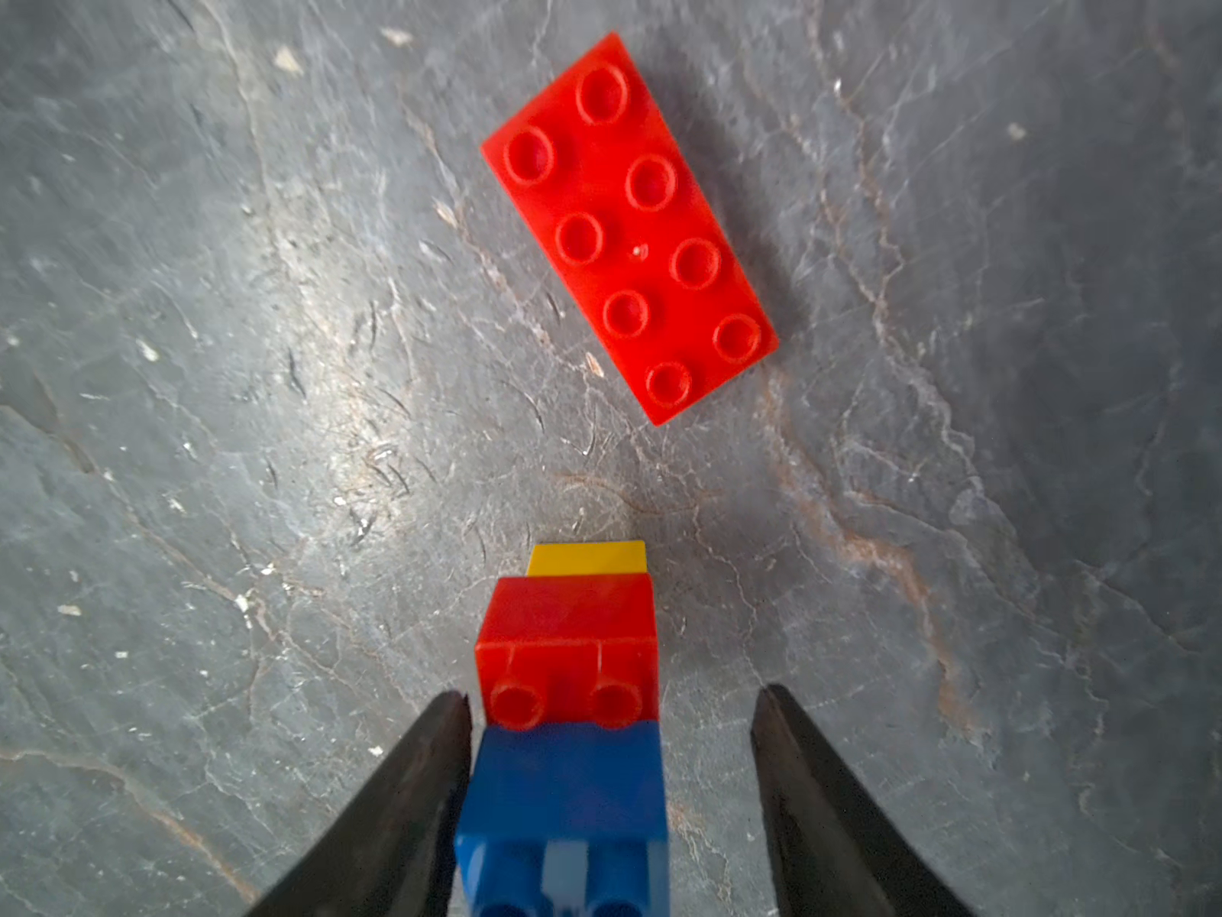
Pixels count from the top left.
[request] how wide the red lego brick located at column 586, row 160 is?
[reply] ~3.1 cm
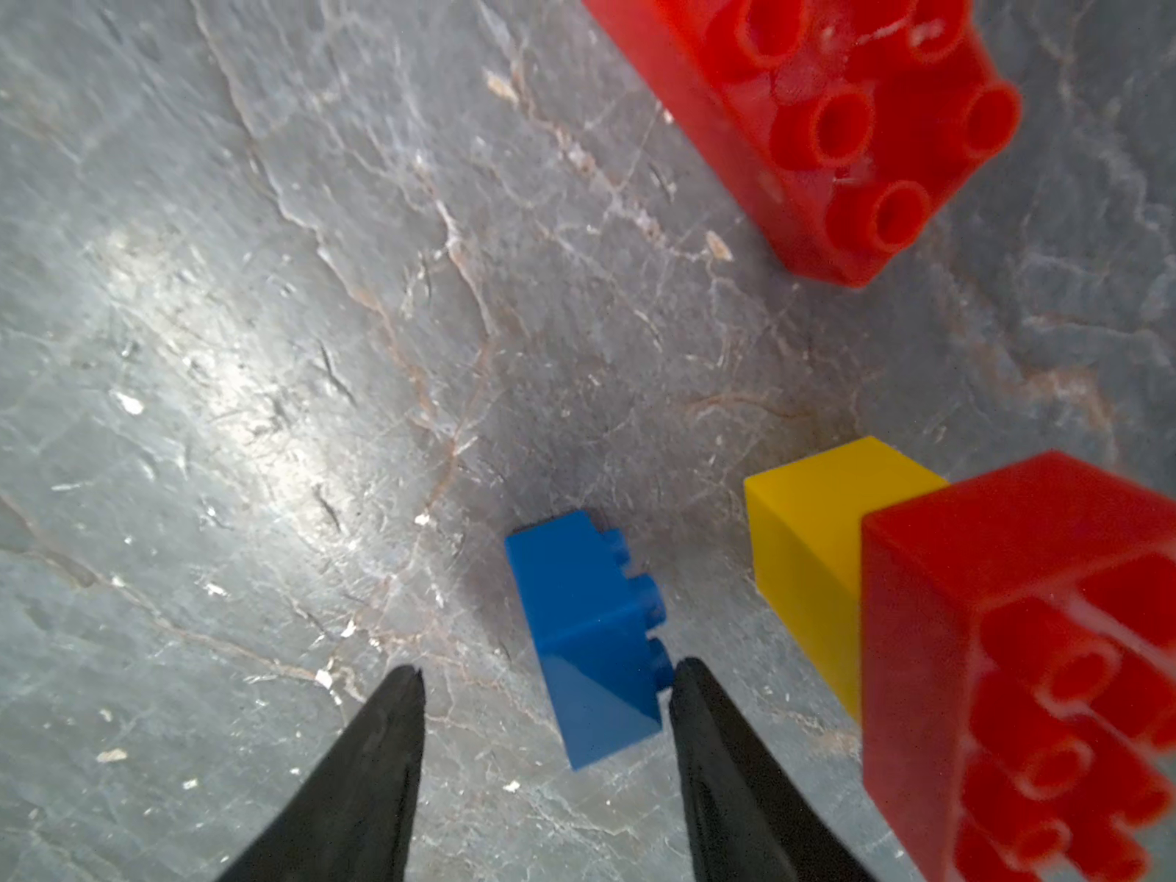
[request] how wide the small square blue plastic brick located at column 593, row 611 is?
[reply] ~2.6 cm
